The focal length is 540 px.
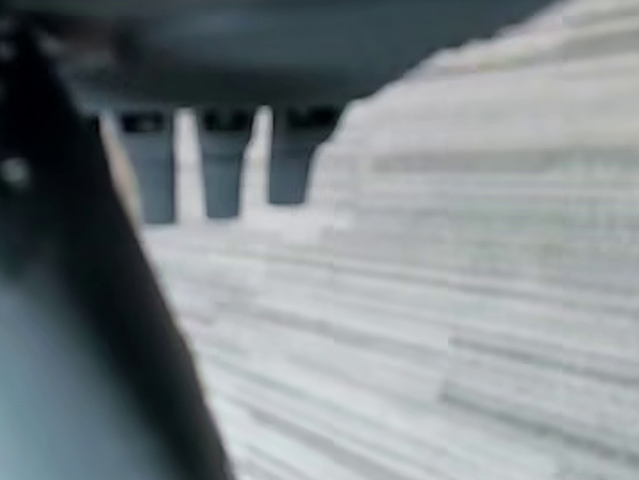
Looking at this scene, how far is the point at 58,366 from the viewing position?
0.056m

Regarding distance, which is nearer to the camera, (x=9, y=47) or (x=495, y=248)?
(x=9, y=47)

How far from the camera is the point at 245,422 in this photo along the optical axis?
821mm

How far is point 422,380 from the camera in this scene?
25.47 inches

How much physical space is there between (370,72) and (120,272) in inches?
1.62

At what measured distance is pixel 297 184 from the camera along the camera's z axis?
13.9cm

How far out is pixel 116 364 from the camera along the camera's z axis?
0.061 metres

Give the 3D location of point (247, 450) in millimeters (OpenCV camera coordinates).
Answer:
(-111, 321, 817)

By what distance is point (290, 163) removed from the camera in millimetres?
129

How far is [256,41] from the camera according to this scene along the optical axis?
0.061 m

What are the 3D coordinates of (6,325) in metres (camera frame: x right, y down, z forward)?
(-0.033, 0.009, 0.052)

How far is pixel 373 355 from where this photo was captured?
27.20 inches

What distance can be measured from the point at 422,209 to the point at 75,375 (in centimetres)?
62.6

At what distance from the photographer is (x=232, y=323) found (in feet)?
2.817

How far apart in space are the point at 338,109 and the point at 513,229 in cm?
52.3

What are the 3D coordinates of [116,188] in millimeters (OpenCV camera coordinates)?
(-25, -6, 64)
